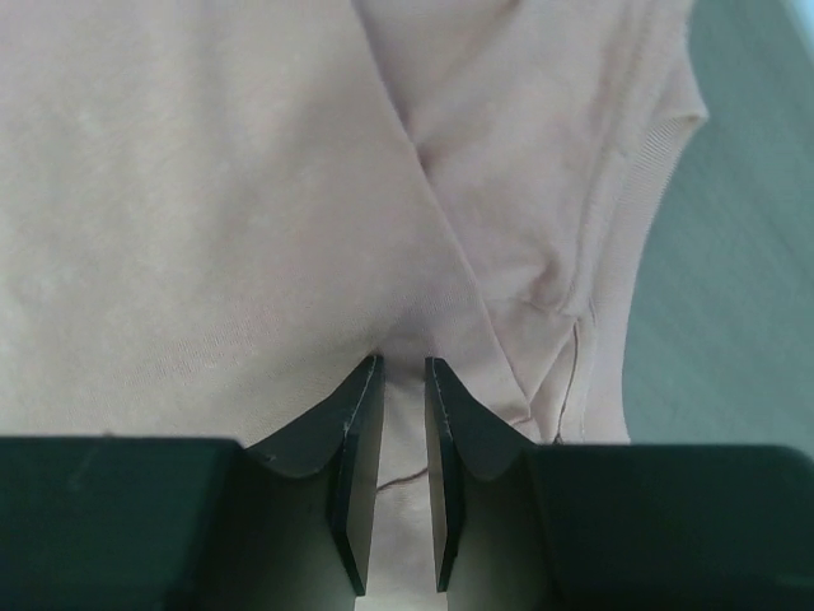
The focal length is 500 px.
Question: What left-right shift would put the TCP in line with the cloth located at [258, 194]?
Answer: left 4cm

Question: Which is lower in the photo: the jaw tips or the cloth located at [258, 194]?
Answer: the jaw tips

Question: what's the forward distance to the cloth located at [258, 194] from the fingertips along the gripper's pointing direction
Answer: 2cm

